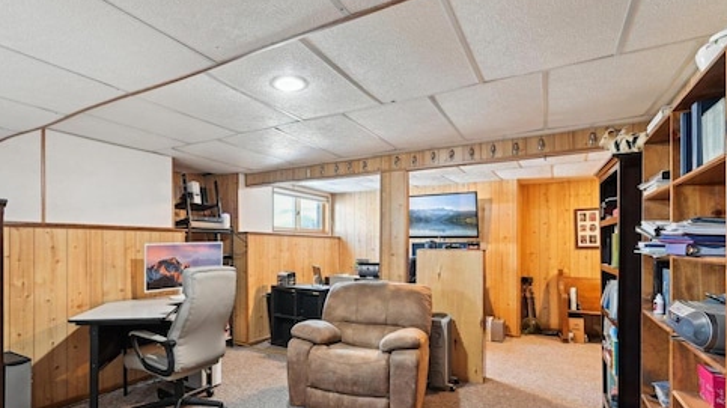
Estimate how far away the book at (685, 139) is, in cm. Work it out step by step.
Opposite edges: (686, 111), (685, 174)
True span ≈ 24.0 cm
Span in pixels = √((686 - 685)² + (174 - 111)²) = 63 px
Focal length ≈ 420 px
Depth = focal length · true span / span in pixels = 420 · 24.0 / 63 = 160.0 cm
